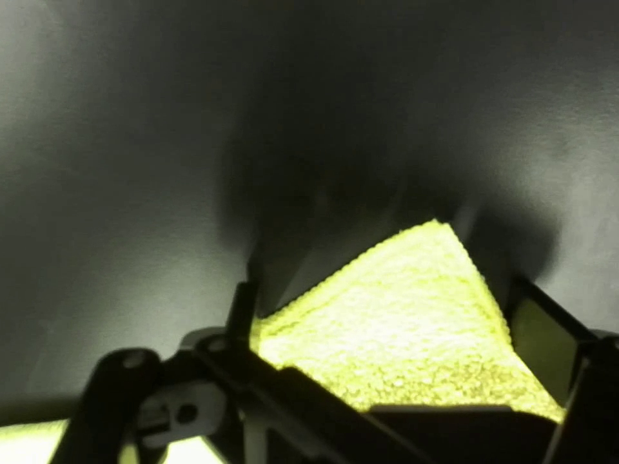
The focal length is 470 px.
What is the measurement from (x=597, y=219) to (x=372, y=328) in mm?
79

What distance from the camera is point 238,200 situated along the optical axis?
6.03 inches

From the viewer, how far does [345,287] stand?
0.158 metres

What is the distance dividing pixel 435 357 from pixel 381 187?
2.33 inches

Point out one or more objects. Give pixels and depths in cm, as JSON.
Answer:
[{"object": "cloth", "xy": [391, 323], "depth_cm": 15.8}, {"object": "table", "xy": [75, 160], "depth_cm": 15.1}]

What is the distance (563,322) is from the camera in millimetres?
133

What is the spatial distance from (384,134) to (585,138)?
6.0 cm

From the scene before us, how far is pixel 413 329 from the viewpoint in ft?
0.517

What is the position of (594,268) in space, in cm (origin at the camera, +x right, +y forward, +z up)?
(9.4, 15.9, -1.2)

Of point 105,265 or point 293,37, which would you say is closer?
point 293,37

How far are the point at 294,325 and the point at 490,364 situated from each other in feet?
0.216

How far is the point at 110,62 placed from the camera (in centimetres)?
14.0

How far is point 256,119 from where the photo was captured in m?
0.144

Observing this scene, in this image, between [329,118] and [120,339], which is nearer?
[329,118]

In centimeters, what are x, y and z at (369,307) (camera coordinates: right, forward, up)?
(2.0, 15.8, -2.5)

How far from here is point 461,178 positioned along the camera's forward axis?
0.149 metres

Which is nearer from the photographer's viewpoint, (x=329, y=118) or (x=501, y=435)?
(x=501, y=435)

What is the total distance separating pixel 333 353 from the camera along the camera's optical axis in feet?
0.525
